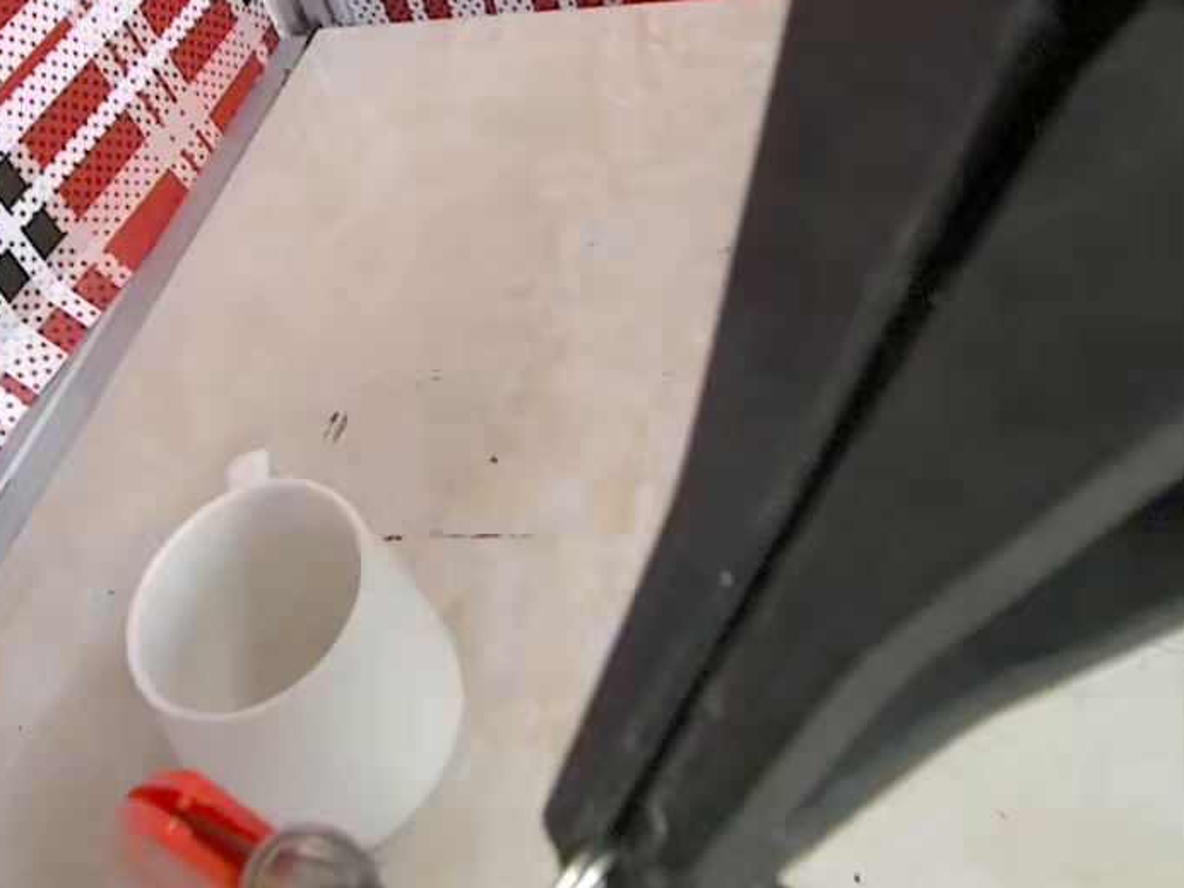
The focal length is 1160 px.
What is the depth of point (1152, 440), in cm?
7.2
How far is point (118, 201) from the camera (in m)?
0.683
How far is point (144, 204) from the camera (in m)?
0.692
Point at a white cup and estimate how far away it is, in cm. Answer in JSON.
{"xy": [271, 582], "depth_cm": 39.5}
